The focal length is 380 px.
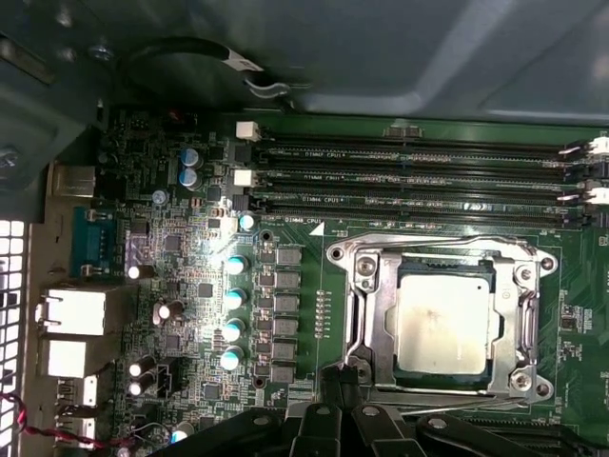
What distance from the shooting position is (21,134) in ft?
0.35

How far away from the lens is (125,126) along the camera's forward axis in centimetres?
17.5

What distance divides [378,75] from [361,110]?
29 millimetres

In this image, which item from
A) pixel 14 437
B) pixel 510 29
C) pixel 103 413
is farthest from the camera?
pixel 103 413

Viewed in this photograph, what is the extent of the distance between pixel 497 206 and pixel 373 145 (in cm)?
6.2

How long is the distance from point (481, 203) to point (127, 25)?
15.1cm

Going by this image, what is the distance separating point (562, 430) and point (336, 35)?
0.608 ft

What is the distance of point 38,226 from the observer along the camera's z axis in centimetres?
14.2

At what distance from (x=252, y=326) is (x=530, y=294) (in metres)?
0.12

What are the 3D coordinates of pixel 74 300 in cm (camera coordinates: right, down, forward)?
(-8.8, 2.5, 14.4)

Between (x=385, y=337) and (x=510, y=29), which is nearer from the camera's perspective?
(x=510, y=29)

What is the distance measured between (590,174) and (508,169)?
1.20 inches

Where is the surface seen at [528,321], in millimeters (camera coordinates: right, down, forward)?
(98, 37, 162)

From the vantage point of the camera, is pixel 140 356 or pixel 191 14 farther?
pixel 140 356

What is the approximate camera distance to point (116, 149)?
0.572 feet

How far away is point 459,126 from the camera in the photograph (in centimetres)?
16.9

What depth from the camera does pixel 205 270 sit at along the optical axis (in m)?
0.17

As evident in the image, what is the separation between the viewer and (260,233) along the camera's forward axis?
172 millimetres

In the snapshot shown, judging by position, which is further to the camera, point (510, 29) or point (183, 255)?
point (183, 255)

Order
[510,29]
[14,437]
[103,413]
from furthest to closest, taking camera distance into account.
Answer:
1. [103,413]
2. [14,437]
3. [510,29]

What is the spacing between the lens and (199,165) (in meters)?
0.17

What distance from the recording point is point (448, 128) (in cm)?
17.0

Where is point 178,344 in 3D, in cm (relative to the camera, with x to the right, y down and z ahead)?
(-5.7, 5.0, 17.2)
